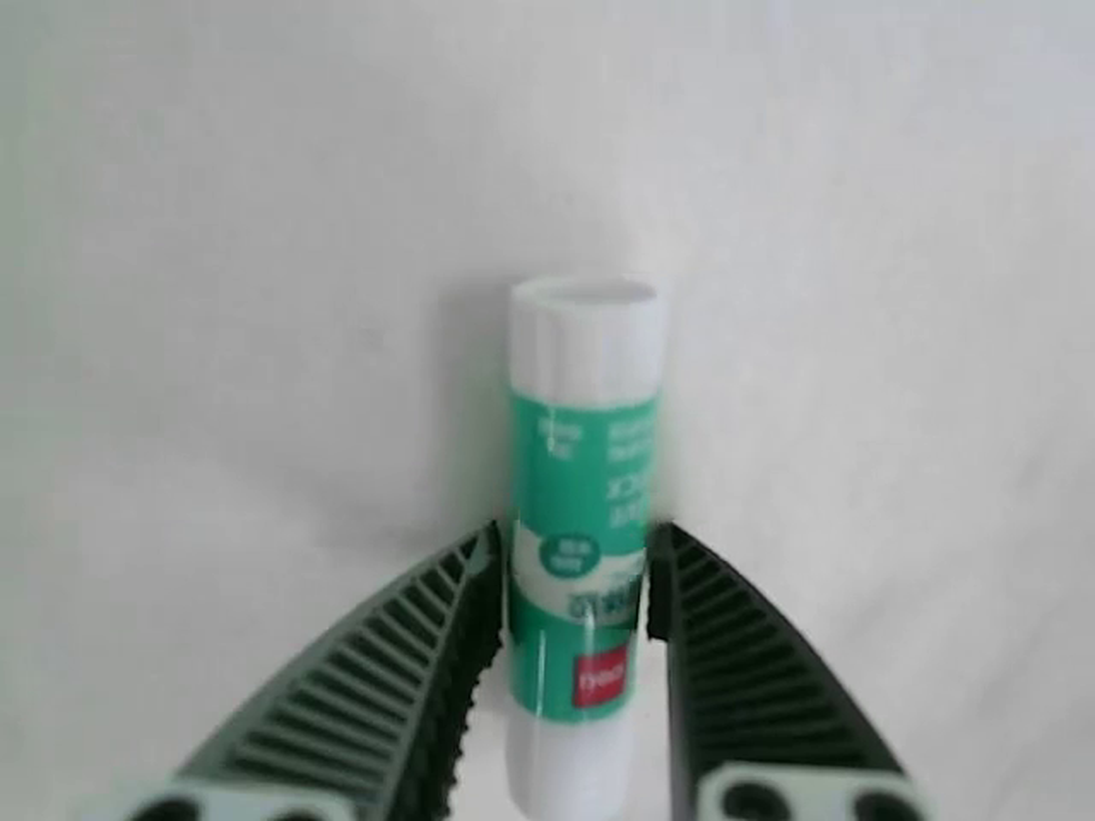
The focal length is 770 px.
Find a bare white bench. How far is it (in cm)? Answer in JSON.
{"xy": [204, 257], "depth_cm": 12.0}
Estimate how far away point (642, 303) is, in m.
0.109
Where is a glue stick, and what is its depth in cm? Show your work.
Location: (585, 428)
Edge pixels: (510, 548), (645, 549)
Size in pixels = sqrt((645 - 510)**2 + (549 - 548)**2) = 135 px
Real size ~ 2.1 cm
Depth = focal length * real size / size in pixels = 770 * 2.1 / 135 = 12.0 cm
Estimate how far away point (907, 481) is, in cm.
13.6
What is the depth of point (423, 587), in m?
0.112
